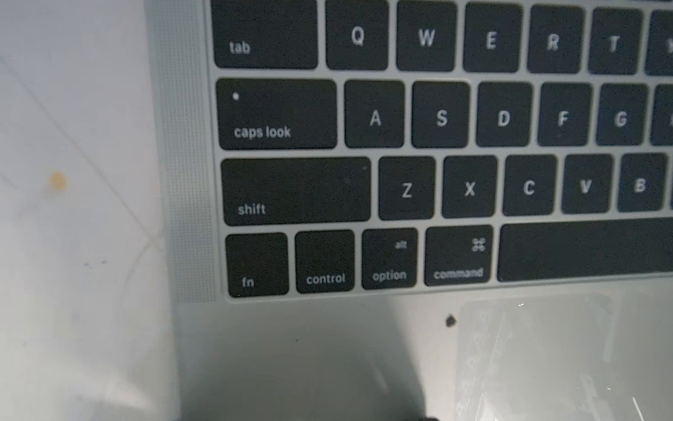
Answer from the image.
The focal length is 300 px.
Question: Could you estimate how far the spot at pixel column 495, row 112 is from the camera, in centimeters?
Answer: Roughly 9.7 cm.

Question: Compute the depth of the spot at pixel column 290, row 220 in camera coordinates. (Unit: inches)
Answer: Maybe 3.4 in.

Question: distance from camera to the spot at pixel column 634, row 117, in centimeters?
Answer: The spot at pixel column 634, row 117 sits about 10.7 cm away.

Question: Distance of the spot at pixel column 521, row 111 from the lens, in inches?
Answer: About 3.9 in.

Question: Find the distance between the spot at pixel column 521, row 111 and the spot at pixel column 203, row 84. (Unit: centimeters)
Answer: approx 9.1 cm

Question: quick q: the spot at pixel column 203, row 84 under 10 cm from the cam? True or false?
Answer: True

